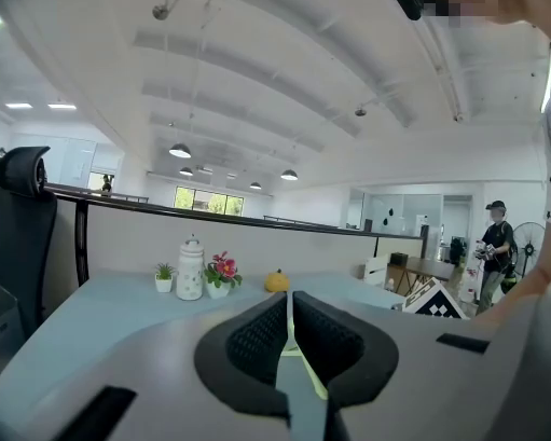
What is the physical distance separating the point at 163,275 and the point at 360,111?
3.031 meters

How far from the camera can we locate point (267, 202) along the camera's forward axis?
6244 mm

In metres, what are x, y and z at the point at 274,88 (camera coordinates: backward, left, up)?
(-2.666, 0.058, 2.608)

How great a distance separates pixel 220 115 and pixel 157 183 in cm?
332.5

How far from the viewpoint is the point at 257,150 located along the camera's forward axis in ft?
17.360

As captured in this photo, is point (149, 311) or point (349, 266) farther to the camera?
point (349, 266)

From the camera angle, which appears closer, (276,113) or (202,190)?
(276,113)

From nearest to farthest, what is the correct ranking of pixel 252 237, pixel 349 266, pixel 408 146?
pixel 252 237 → pixel 349 266 → pixel 408 146

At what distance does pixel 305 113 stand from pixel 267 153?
7.416 feet

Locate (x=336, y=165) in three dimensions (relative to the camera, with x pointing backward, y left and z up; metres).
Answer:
(-4.781, -1.951, 1.754)

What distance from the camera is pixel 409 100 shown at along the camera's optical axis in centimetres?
211.3

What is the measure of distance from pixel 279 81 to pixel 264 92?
0.446 metres

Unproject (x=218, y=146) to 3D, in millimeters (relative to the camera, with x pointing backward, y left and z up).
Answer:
(-5429, 2104, 2678)

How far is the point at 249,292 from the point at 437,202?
18.239 ft

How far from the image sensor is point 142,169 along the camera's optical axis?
4.658m

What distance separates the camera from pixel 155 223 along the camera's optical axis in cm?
53.7

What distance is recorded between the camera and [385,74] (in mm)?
1787

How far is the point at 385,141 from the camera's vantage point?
3411mm

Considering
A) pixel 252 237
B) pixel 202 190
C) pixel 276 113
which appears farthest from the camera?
pixel 202 190

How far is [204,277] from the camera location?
0.478 m

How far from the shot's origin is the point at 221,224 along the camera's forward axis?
2.141 feet

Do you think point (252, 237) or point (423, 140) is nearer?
point (252, 237)

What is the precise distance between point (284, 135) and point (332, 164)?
1.836 m
